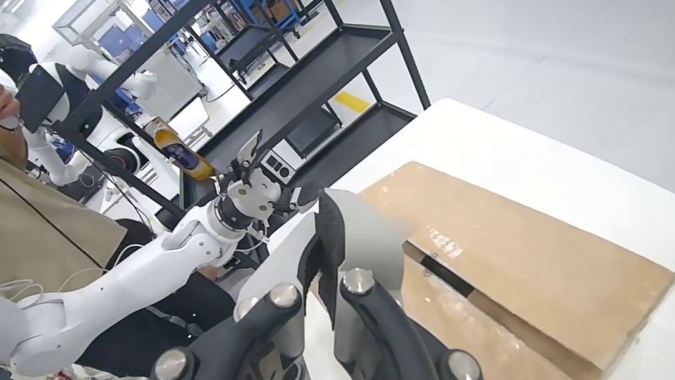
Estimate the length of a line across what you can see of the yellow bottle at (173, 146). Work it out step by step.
Real size: about 21.8 cm
Edge pixels: (148, 123), (207, 177)
Apparent size = sqrt((207 - 148)^2 + (177 - 123)^2) = 80 px
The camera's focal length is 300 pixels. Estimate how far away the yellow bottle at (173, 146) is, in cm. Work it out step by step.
Depth = focal length * real size / apparent size = 300 * 21.8 / 80 = 81.8 cm
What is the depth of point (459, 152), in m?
0.619
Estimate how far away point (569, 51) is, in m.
1.331
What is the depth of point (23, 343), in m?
0.429
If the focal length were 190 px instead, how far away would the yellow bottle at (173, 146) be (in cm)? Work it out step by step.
Depth = focal length * real size / apparent size = 190 * 21.8 / 80 = 51.8 cm
